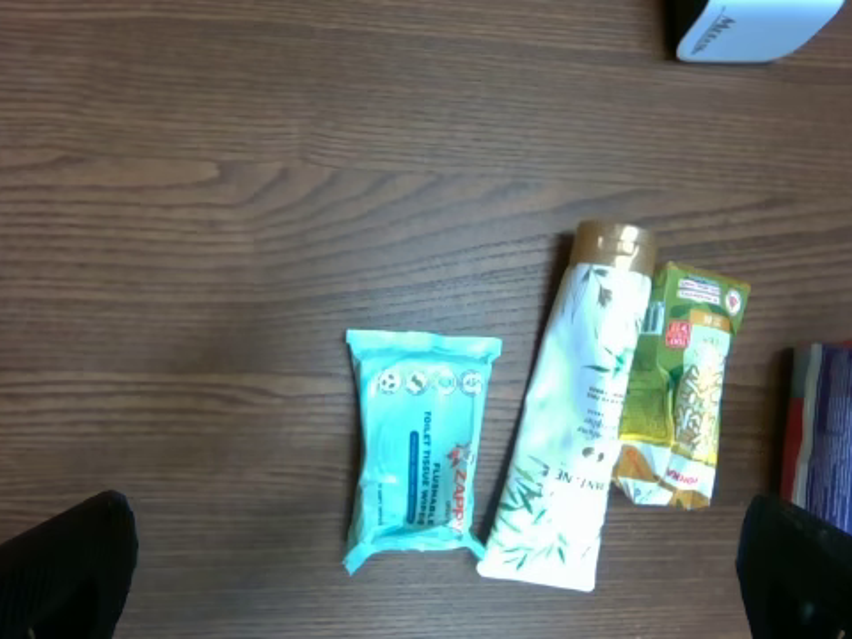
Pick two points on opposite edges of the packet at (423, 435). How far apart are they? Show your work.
True size ≈ 11.6 cm
Opposite edges: (422, 549), (424, 335)
Size in the image = √((424 − 422)² + (549 − 335)²) = 214 px
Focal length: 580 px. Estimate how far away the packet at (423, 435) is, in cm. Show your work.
Depth = focal length × true size / size in the image = 580 × 11.6 / 214 = 31.4 cm
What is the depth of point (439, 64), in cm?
36.0
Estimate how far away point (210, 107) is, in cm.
33.7
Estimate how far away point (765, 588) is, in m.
0.085
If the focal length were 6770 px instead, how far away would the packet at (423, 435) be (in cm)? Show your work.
Depth = focal length × true size / size in the image = 6770 × 11.6 / 214 = 367.0 cm
